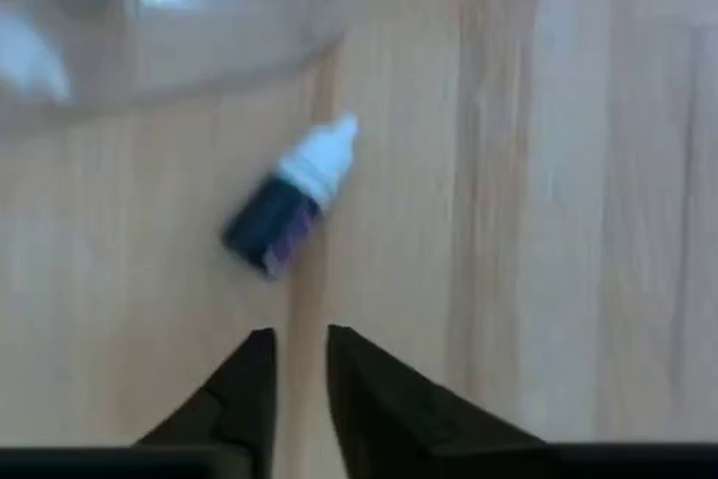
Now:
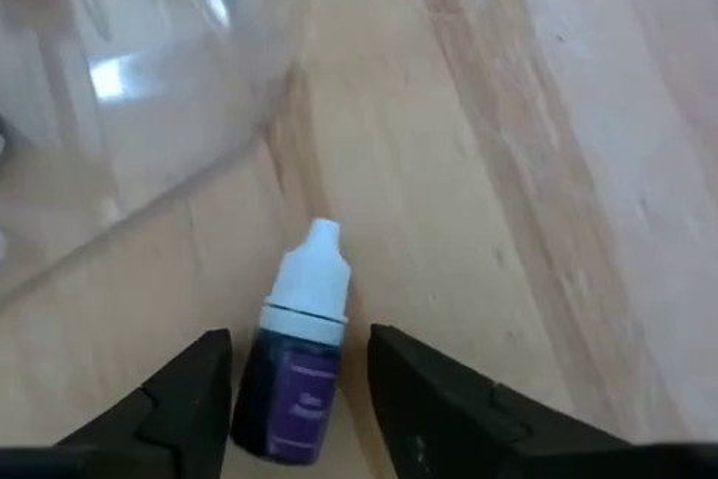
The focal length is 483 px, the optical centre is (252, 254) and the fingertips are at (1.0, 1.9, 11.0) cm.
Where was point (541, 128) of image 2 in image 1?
[509, 101]
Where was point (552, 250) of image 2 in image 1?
[479, 190]
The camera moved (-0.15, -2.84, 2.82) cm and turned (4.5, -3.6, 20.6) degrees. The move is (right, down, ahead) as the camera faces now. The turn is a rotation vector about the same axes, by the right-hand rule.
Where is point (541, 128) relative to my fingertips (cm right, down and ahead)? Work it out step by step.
Match in image 1: (509, 101)
Lens distortion: small
Without the rotation = (509, 101) rotated by (-4.5, 3.6, -20.6) degrees = (476, 52)
Parallax in y = 52 - 128 = -76 px
Pixels from centre = 52 - 254 = -202 px
Depth = (focal length * move down - pixels from centre * move ahead) / parallax = (483 * (-2.84) - (-202) * 2.82) / (-76) = (-1371.72 - (-569.64)) / (-76) = -802.08 / (-76) = 10.6 cm
Right of the camera = (x - centre x) * depth / focal length = (541 - 252) * 10.6 / 483 = 6.3 cm
Down from the camera = (y - centre y) * depth / focal length = (128 - 254) * 10.6 / 483 = -2.8 cm
From the fingertips = (right, down, depth) - fingertips = (6.3, -2.8, 10.6) - (1.0, 1.9, 11.0) = (5.3, -4.7, -0.4) cm
Between the fingers? no
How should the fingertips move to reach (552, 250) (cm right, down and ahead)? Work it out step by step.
Match in image 1: (479, 190)
Lens distortion: small
Without the rotation = (479, 190) rotated by (-4.5, 3.6, -20.6) degrees = (482, 144)
Parallax in y = 144 - 250 = -106 px
Pixels from centre = 144 - 254 = -110 px
Depth = (focal length * move down - pixels from centre * move ahead) / parallax = (483 * (-2.84) - (-110) * 2.82) / (-106) = (-1371.72 - (-310.2)) / (-106) = -1061.52 / (-106) = 10.0 cm
Right of the camera = (x - centre x) * depth / focal length = (552 - 252) * 10.0 / 483 = 6.2 cm
Down from the camera = (y - centre y) * depth / focal length = (250 - 254) * 10.0 / 483 = -0.1 cm
From the fingertips = (right, down, depth) - fingertips = (6.2, -0.1, 10.0) - (1.0, 1.9, 11.0) = (5.2, -2.0, -1.0) cm
Between the fingers? no
